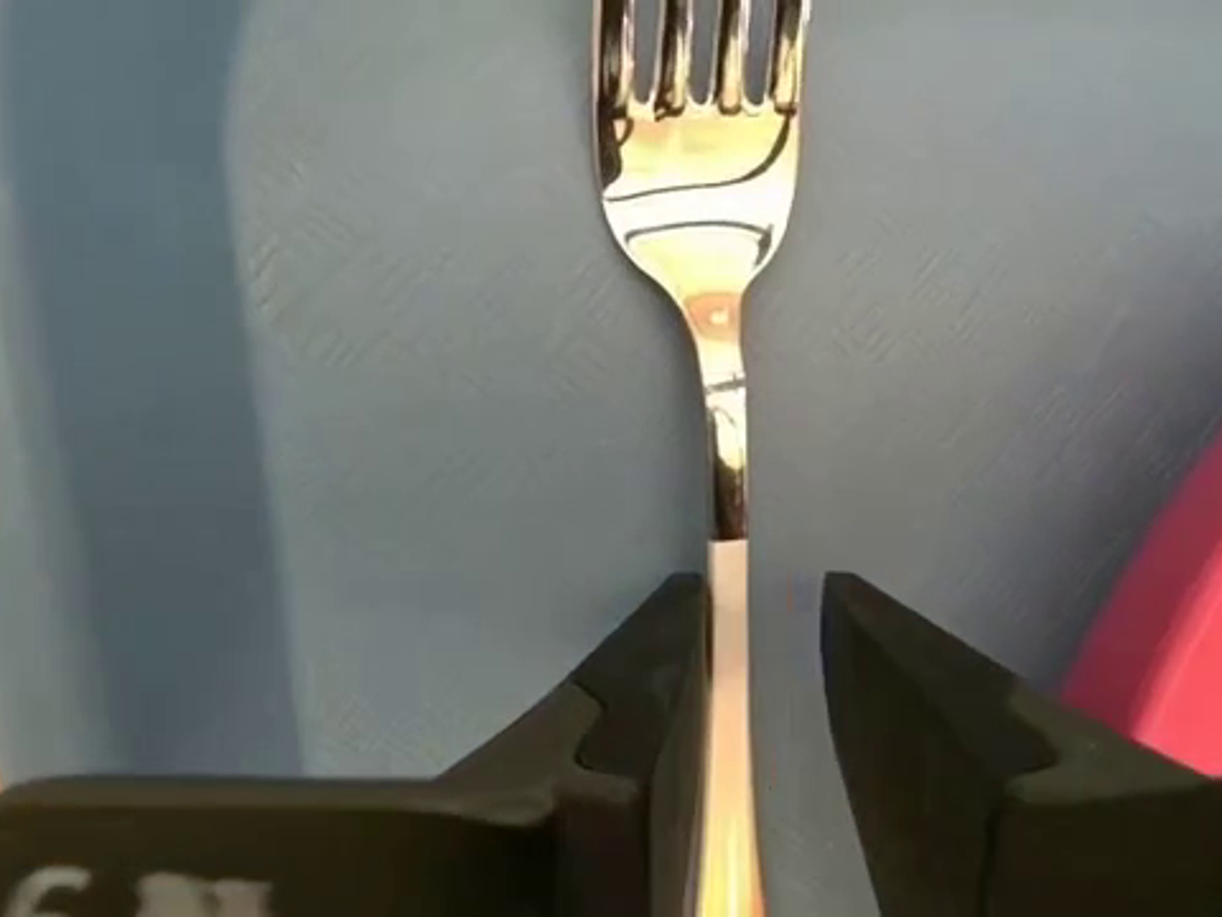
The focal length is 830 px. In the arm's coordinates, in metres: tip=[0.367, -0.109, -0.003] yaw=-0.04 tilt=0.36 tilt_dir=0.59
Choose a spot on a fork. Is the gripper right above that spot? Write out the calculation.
Fork: pixel (696, 154)
Where the gripper would land: (747, 607)
Offset right in the picture ≈ -0.008 m
Offset up in the picture ≈ 0.057 m
Picture right, in the arm's axes = (cos(yaw), sin(yaw)) = (cos(-0.04), sin(-0.04)) = (0.999, -0.040)
Picture up, in the arm's axes = (-sin(yaw), cos(yaw)) = (0.040, 0.999)
Move = offset right × picture right + offset up × picture up = -0.008 × (0.999, -0.040) + 0.057 × (0.040, 0.999) = (-0.006, 0.057) m
Goal = tip + move = (0.367, -0.109) + (-0.006, 0.057) = (0.361, -0.052) m
Distance to move = √((-0.006)² + 0.057²) = 0.057 m
Lined up (within 0.02 m)? 0.057 ≥ 0.02, so no
